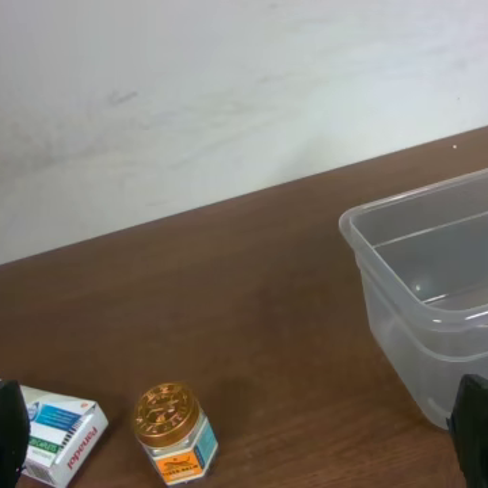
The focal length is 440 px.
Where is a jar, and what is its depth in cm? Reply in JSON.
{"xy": [171, 422], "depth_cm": 25.4}
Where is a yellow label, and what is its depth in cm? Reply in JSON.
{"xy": [180, 466], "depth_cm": 26.2}
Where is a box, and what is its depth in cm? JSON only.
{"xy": [67, 418], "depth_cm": 30.2}
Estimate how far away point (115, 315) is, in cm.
45.1
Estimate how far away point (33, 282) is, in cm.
55.5
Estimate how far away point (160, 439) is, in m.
0.250
